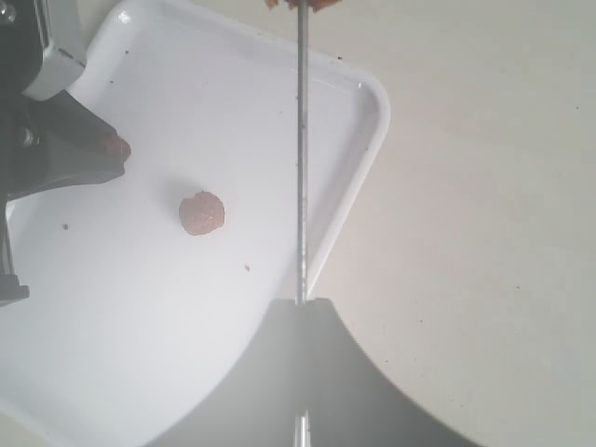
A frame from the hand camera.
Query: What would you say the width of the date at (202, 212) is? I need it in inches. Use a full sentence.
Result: Edge to edge, the date at (202, 212) spans 1.0 in.
